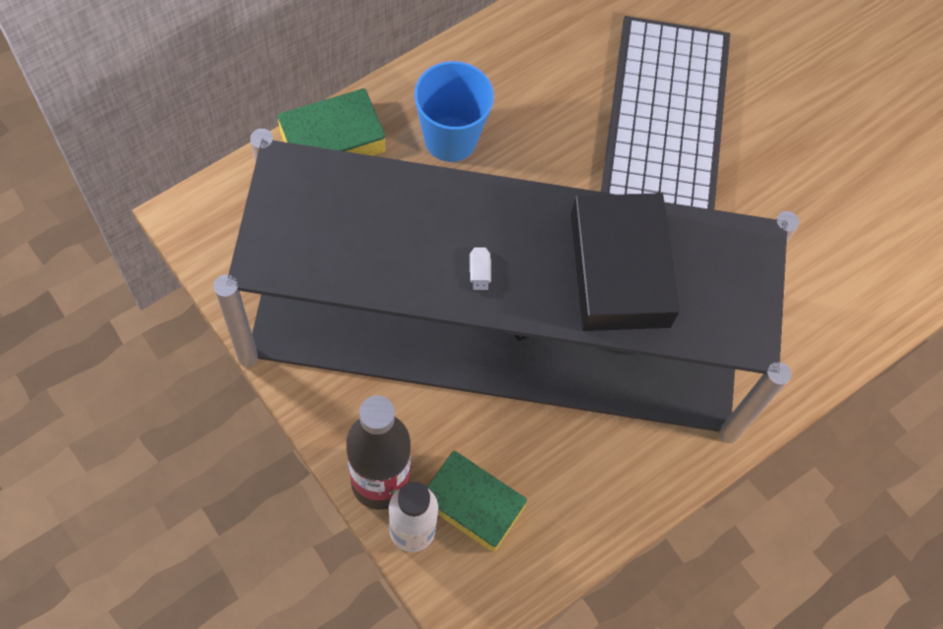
**Is the sponge at [336, 124] more in the foreground than the point at [691, 612]?**
Yes.

**Estimate the distance that separates the point at [42, 232] and the sponge at [336, 124]. Roughly is fine.**
The segment joining the point at [42, 232] and the sponge at [336, 124] has a length of 1.0 m.

**how far is it the bottle at [377, 453] to the box at [624, 261]
Roughly is fine.**
The bottle at [377, 453] and the box at [624, 261] sit about 0.3 m from each other.

**What depth does the camera see the bottle at [377, 453] at? Roughly is fine.**
Seen from the camera, the bottle at [377, 453] lies at a depth of 1.1 m.

**Let me know how far beyond the point at [868, 376] the point at [912, 561] sits along the viewing direction. Roughly is fine.**
The extra depth of the point at [912, 561] over the point at [868, 376] is 0.7 m.

